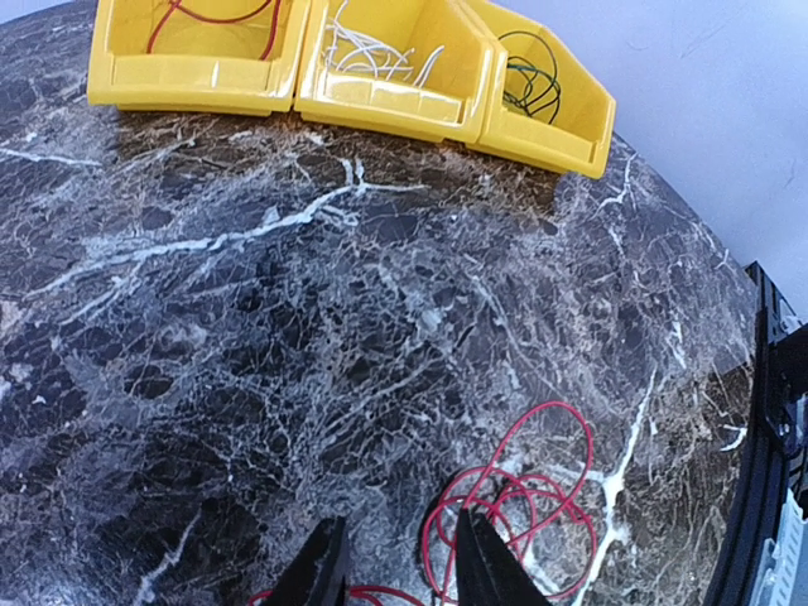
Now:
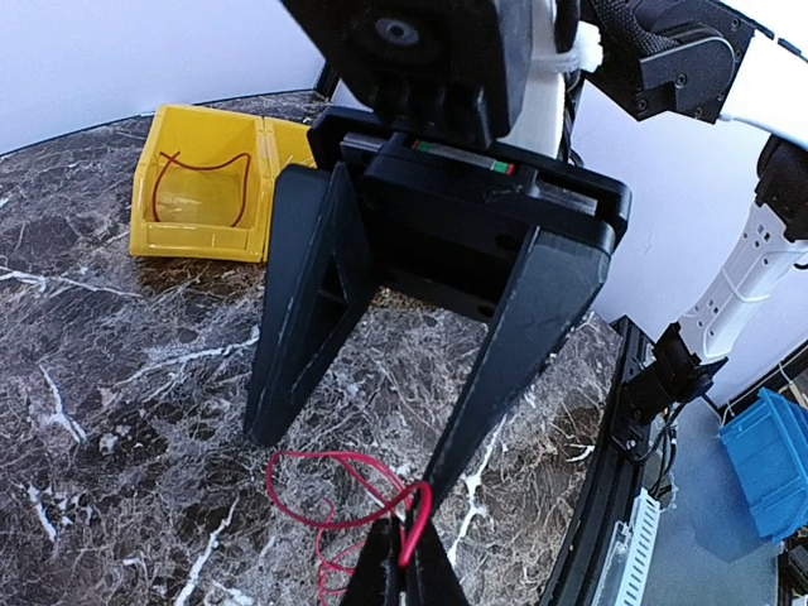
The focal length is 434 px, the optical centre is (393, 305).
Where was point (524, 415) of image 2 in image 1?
[674, 379]
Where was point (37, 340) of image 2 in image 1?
out of view
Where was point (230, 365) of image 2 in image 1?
[218, 267]
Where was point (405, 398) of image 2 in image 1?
[518, 340]
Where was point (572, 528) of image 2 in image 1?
[724, 551]
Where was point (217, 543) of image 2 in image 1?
[154, 596]
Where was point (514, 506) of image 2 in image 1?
[663, 524]
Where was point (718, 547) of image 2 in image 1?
out of view
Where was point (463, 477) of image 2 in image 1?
[601, 478]
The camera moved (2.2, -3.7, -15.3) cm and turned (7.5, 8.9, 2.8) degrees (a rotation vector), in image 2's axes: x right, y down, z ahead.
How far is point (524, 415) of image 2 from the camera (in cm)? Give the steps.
Same point in image 1: (674, 379)
Lens distortion: too large to triangulate
Depth ≈ 42.7 cm
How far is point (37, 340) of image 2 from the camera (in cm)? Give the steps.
Same point in image 1: out of view, so can't triangulate
Depth ≈ 25.3 cm
